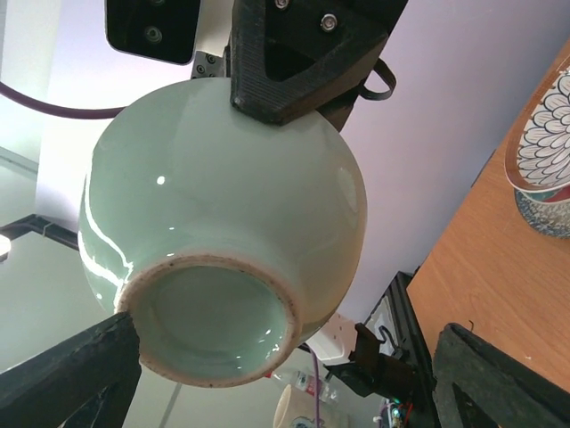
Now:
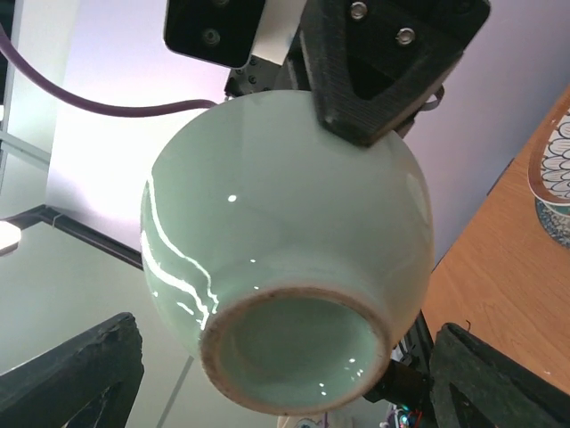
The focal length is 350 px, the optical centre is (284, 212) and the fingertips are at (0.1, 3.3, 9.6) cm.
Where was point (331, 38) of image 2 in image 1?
[250, 26]
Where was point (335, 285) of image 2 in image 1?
[247, 257]
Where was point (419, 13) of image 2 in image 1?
[344, 0]
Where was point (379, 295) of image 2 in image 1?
[294, 272]
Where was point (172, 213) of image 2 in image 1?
[100, 196]
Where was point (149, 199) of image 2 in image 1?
[85, 186]
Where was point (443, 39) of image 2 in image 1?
[366, 23]
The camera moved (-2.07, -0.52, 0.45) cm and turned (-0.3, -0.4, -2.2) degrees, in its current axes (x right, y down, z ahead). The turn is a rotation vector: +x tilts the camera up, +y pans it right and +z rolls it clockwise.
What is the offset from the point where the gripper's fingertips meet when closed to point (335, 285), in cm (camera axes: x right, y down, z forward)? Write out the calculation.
Match in image 1: (247, 257)
Lens distortion: small
Corrected for the turn = (247, 257) rotated by (0.3, 0.4, 2.2) degrees = (248, 254)
Parallax in x = 248 - 335 = -87 px
Pixels from centre = 248 - 284 = -36 px
Depth = (focal length * move right - pixels from centre * move ahead) / parallax = (350 * (-2.07) - (-36) * 0.45) / (-87) = (-724.5 - (-16.2)) / (-87) = -708.3 / (-87) = 8.1 cm
Right of the camera = (x - centre x) * depth / focal length = (335 - 284) * 8.1 / 350 = 1.2 cm
Down from the camera = (y - centre y) * depth / focal length = (285 - 212) * 8.1 / 350 = 1.7 cm
Offset = (right, down, depth) - fingertips = (1.2, 1.7, 8.1) - (0.1, 3.3, 9.6) = (1.1, -1.6, -1.5) cm
If I closed now, would that point be between the fingertips? no
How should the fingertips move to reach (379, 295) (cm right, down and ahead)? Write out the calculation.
Match in image 1: (294, 272)
Lens distortion: small
Corrected for the turn = (294, 272) rotated by (0.3, 0.4, 2.2) degrees = (294, 271)
Parallax in x = 294 - 379 = -85 px
Pixels from centre = 294 - 284 = 10 px
Depth = (focal length * move right - pixels from centre * move ahead) / parallax = (350 * (-2.07) - 10 * 0.45) / (-85) = (-724.5 - 4.5) / (-85) = -729 / (-85) = 8.6 cm
Right of the camera = (x - centre x) * depth / focal length = (379 - 284) * 8.6 / 350 = 2.3 cm
Down from the camera = (y - centre y) * depth / focal length = (295 - 212) * 8.6 / 350 = 2.0 cm
Offset = (right, down, depth) - fingertips = (2.3, 2.0, 8.6) - (0.1, 3.3, 9.6) = (2.2, -1.3, -1.0) cm
If I closed now, would that point be between the fingertips? maybe
